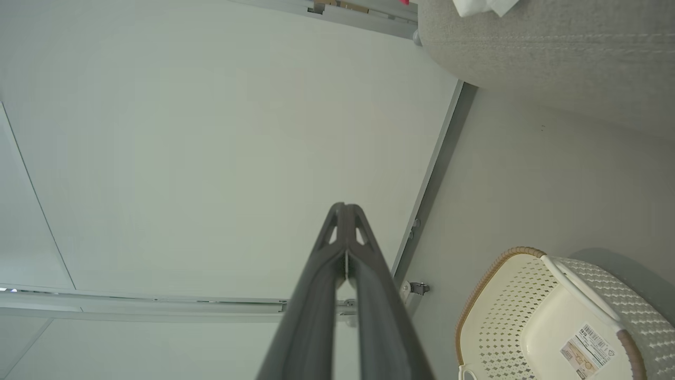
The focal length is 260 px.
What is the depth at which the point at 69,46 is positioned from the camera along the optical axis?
1.852ft

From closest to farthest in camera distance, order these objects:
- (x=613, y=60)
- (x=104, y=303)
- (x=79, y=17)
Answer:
(x=613, y=60)
(x=79, y=17)
(x=104, y=303)

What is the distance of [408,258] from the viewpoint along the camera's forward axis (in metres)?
1.032

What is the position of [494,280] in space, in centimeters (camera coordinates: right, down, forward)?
(26.7, 15.3, 42.9)

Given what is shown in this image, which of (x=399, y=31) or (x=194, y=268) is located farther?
(x=194, y=268)

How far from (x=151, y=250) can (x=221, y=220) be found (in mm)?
278

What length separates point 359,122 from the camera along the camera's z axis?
0.725 m

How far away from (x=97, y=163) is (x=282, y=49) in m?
0.605

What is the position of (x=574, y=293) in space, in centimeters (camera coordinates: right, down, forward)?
(28.1, 12.2, 29.3)

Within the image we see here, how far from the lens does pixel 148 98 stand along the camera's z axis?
25.14 inches

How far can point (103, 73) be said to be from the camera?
0.600 meters

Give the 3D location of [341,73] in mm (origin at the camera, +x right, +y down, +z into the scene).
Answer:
(13, -299, 661)

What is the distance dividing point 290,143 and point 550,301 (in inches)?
26.53

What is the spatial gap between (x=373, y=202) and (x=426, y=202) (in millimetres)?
224

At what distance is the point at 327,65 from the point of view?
2.132 feet

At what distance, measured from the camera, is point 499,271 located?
0.418 meters

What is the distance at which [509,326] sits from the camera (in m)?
0.484

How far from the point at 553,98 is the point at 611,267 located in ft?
1.103

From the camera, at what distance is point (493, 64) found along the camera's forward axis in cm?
26.2

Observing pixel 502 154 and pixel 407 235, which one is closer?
pixel 502 154

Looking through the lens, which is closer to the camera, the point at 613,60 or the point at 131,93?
the point at 613,60

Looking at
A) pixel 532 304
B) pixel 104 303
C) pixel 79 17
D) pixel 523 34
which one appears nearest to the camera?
pixel 523 34

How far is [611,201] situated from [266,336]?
95.8cm
